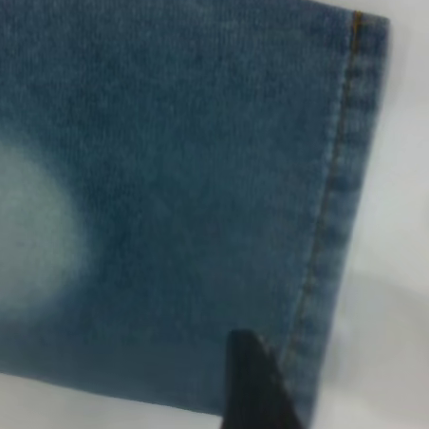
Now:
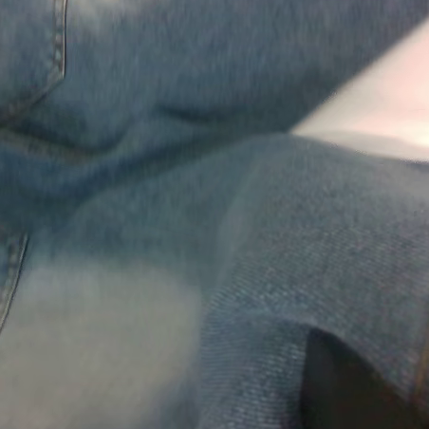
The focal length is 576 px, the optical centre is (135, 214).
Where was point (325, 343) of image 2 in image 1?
on the gripper
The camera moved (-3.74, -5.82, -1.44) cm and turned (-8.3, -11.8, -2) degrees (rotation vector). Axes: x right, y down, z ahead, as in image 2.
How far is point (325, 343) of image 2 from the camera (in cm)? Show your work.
In image 1: it moves with the camera, so can't triangulate
Depth ≈ 10.7 cm
